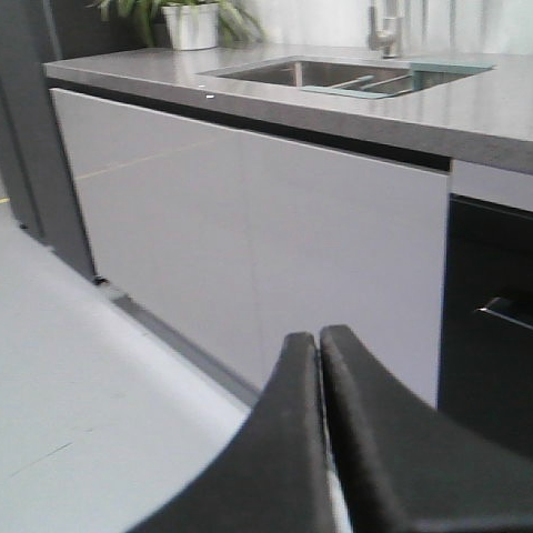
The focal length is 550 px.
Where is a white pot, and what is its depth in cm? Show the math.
Pixel: (190, 24)
Opposite edges: (167, 28), (217, 27)
Apparent size = sqrt((217 - 167)^2 + (28 - 27)^2) = 50 px
Real size ≈ 15.4 cm
Distance = focal length * real size / apparent size = 550 * 15.4 / 50 = 169.4 cm
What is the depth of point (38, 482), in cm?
120.0
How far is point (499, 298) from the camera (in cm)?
74.3
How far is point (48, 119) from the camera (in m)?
1.78
